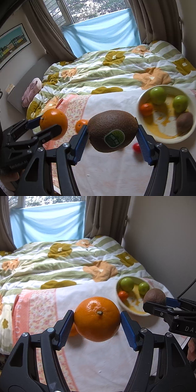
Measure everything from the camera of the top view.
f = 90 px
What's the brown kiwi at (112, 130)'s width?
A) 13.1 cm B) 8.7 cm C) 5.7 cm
C
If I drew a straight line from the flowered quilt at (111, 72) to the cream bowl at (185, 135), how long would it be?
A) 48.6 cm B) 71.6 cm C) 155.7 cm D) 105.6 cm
B
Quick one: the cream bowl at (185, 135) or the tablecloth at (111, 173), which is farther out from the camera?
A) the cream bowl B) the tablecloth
B
